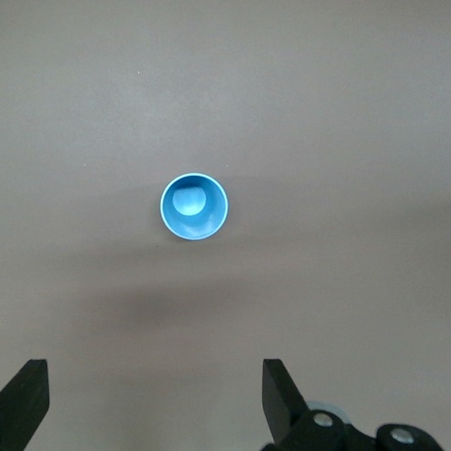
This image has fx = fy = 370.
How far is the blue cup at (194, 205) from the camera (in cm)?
47.7
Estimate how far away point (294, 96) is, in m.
0.500
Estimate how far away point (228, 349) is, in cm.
56.6
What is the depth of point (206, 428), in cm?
59.1
